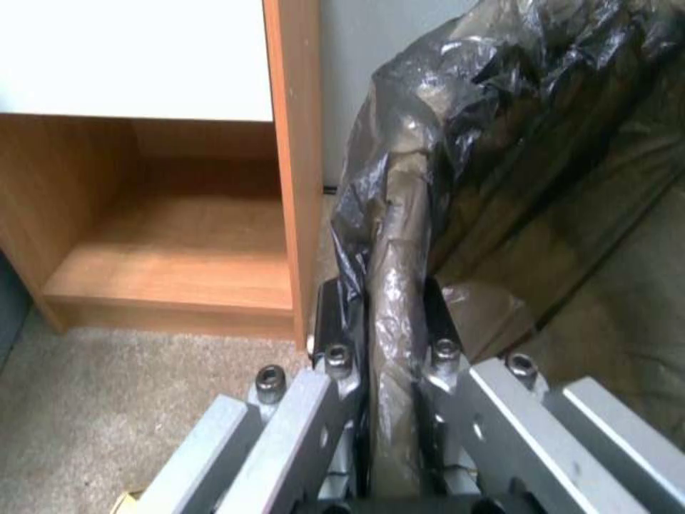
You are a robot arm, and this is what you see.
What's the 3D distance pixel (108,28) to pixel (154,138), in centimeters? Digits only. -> 46.5
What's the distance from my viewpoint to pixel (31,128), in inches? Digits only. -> 18.3
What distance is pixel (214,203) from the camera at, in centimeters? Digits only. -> 60.9
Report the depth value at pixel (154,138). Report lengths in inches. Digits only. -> 26.7
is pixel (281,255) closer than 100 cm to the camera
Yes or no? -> Yes.
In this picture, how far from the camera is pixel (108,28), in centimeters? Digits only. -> 25.9
